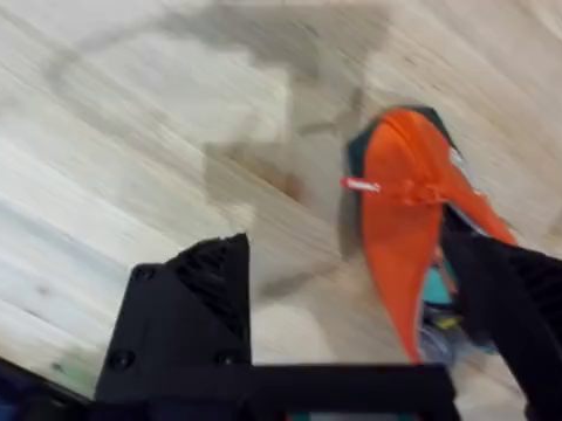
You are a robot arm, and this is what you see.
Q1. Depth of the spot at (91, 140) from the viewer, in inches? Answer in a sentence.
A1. I'd say 13.5 inches.

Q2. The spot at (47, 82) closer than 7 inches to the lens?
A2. No.

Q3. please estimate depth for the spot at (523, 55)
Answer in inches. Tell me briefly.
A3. Close to 14.1 inches.

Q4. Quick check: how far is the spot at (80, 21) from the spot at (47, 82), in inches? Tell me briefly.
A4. Approximately 2.1 inches.

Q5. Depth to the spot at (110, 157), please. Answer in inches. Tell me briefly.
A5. Roughly 13.7 inches from the viewpoint.

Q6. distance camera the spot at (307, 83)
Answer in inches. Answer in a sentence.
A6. I'd say 13.7 inches.

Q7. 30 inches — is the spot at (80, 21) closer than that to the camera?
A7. Yes.

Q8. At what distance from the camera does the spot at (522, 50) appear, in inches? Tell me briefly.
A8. 14.1 inches or so.

